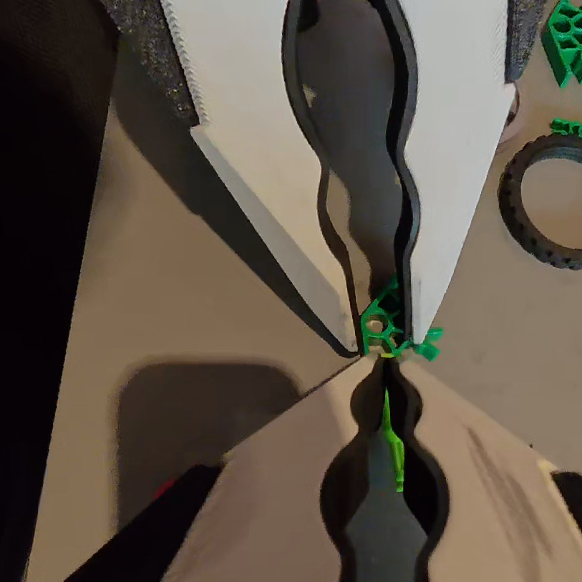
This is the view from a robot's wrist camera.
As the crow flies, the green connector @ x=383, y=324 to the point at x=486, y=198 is 2.2 in.
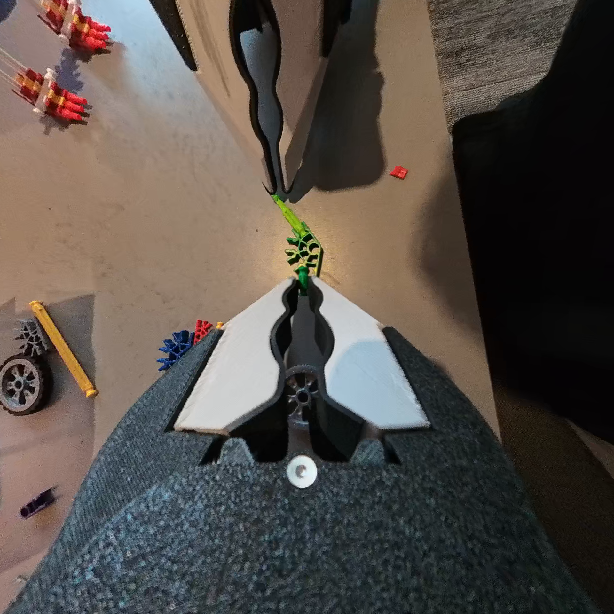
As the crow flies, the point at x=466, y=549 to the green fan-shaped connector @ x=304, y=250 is 5.8 in.
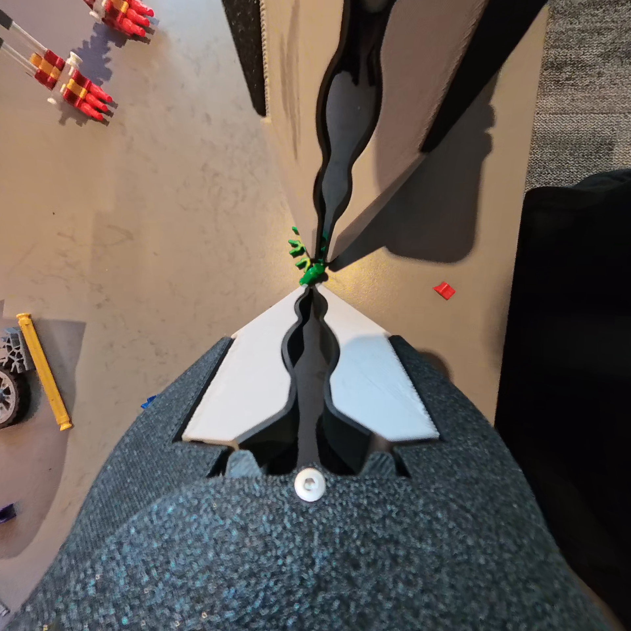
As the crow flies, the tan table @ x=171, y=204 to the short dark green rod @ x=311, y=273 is 4.1 in.
